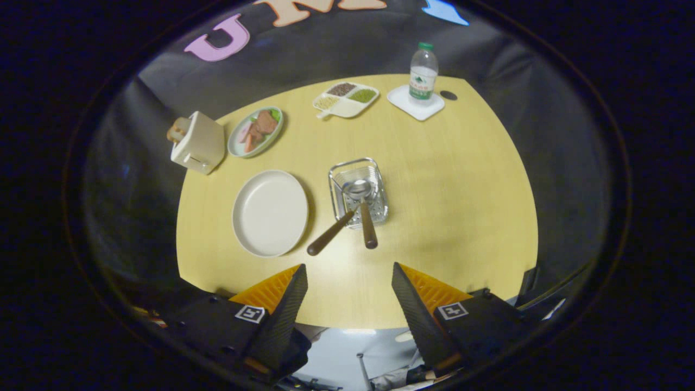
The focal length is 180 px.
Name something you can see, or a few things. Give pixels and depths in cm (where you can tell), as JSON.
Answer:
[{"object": "water bottle", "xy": [423, 73]}, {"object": "plate", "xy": [270, 212], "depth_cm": 38.7}, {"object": "cream toaster", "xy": [198, 142]}, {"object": "round yellow table", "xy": [461, 217], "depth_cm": 30.5}, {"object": "fork", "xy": [329, 234], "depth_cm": 15.5}, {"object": "divided tray", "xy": [345, 98], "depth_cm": 44.5}]

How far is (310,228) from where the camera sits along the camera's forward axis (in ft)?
1.191

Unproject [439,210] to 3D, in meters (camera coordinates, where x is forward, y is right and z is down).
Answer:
(0.320, 0.174, 0.019)

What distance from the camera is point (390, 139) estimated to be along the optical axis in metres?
0.393

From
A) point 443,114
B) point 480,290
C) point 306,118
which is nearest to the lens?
point 480,290

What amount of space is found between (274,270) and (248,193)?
0.754 ft

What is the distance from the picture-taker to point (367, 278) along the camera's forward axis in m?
0.308

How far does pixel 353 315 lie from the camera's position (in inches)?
11.34

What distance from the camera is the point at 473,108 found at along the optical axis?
37.9 cm

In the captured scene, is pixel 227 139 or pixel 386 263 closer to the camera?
pixel 386 263

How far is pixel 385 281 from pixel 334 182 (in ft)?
0.750

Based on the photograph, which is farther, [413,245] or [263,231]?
[263,231]

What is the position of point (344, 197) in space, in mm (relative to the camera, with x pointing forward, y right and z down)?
(318, -12, -10)

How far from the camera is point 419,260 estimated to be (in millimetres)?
300

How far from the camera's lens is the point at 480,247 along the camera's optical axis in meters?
0.280

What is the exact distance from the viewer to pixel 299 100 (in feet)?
1.667

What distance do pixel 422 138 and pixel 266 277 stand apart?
527mm

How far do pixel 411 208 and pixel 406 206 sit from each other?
0.037 ft
